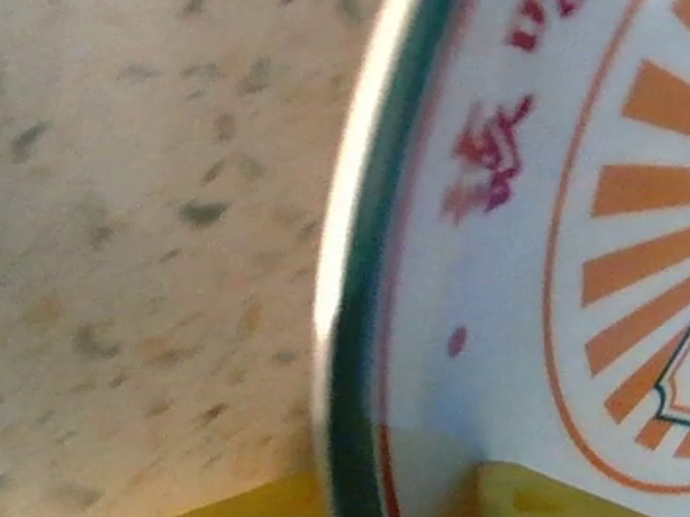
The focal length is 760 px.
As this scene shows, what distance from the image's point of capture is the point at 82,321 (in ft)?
0.24

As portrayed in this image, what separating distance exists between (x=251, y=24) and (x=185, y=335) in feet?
0.10

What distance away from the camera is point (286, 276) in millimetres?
81

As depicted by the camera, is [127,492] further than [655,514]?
No

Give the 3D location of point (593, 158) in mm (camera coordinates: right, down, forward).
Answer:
(29, -12, 85)

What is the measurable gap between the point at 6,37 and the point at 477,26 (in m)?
0.04

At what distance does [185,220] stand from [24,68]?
1.9cm

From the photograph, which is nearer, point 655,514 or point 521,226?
point 521,226

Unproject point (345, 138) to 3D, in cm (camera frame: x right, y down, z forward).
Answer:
(0.0, -1.3, 8.0)

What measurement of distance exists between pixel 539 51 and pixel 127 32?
4.0 centimetres

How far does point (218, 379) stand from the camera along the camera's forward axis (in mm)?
81

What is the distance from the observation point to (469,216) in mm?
77

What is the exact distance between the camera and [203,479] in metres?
0.08

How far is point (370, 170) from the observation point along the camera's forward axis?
71 mm

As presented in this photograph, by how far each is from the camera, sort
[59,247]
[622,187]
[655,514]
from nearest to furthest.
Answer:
[59,247] → [622,187] → [655,514]

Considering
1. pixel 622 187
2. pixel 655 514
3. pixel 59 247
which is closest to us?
pixel 59 247

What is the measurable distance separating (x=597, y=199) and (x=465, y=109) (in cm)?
2.5

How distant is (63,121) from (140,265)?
1.5cm

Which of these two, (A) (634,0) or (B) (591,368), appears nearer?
(A) (634,0)

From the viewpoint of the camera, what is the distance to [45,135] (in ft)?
0.22

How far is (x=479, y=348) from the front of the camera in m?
0.09

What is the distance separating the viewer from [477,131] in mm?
74

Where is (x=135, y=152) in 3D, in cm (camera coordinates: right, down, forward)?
(-1.9, -1.0, 7.0)
